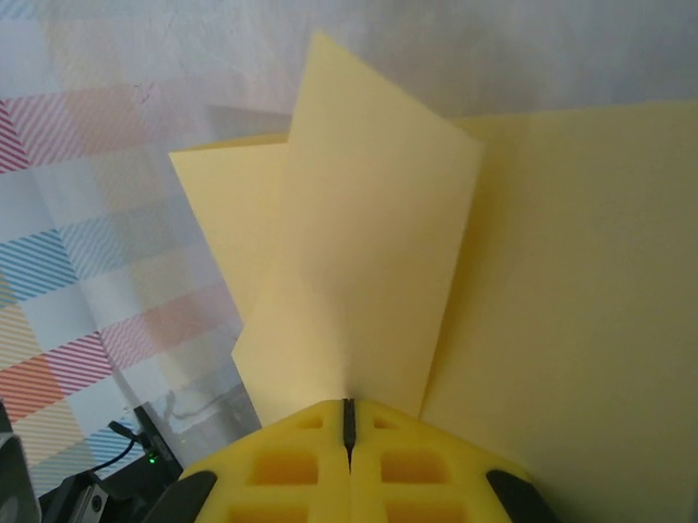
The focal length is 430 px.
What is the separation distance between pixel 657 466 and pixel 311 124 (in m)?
0.065

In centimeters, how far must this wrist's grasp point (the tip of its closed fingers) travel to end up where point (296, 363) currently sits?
2.0

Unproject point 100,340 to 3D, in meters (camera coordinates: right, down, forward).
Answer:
(-0.378, 0.121, 0.663)

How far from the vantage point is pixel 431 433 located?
0.073 metres

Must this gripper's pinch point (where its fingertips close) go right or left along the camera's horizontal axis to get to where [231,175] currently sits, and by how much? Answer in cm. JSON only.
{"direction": "left", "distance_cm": 2.5}

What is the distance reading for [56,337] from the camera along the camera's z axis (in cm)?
63.9

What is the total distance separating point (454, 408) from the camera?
0.231 feet

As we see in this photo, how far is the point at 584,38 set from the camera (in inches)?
1.50

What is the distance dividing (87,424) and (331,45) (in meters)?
0.820

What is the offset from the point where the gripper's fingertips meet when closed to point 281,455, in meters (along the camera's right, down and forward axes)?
(-0.012, -0.004, -0.023)

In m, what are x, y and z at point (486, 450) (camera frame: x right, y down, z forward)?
(0.023, 0.030, 0.067)

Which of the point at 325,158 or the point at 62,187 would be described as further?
the point at 62,187

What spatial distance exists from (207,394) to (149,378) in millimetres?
182

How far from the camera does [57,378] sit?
0.654 m

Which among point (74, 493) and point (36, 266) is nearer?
point (74, 493)

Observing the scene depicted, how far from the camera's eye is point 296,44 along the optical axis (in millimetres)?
68

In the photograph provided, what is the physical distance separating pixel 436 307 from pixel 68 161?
308 millimetres

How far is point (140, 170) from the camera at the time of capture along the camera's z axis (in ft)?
0.527

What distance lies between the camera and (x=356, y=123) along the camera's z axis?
6.3 centimetres

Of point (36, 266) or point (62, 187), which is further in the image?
point (36, 266)

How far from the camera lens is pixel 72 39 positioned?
16.8 cm

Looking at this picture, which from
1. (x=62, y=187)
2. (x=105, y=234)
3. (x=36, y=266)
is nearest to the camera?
(x=105, y=234)

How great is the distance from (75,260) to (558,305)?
0.563 metres

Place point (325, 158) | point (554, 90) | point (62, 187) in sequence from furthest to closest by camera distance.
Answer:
1. point (62, 187)
2. point (325, 158)
3. point (554, 90)

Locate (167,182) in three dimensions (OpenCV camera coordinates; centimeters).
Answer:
(-5.8, -2.7, 14.1)

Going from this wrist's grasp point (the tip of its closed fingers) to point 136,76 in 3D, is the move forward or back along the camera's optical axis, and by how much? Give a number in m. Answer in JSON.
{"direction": "forward", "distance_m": 0.035}
